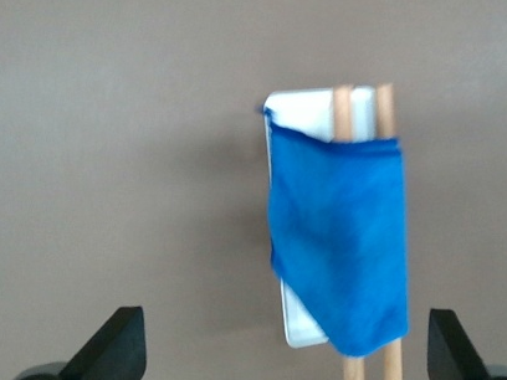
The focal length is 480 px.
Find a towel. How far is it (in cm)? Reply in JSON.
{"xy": [336, 191], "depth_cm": 33.8}
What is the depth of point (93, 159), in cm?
41.7
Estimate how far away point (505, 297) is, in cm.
51.5
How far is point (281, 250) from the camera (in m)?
0.409
